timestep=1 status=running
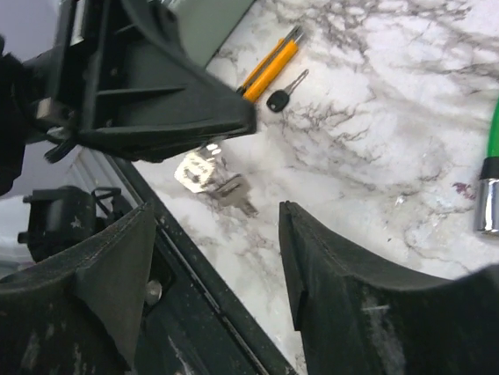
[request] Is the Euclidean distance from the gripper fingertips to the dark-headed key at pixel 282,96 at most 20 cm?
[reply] no
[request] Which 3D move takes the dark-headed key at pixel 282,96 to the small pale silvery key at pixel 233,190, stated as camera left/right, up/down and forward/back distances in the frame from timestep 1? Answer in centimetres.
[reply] left 5.8; down 11.3; forward 0.2
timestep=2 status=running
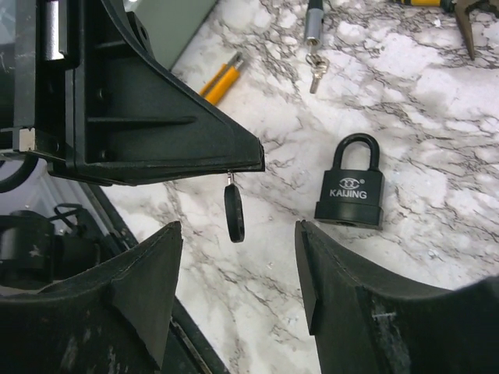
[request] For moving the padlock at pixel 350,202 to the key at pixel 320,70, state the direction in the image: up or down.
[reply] up
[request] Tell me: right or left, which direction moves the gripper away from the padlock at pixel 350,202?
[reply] left
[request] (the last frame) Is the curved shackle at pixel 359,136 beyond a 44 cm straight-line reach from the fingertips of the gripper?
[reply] no
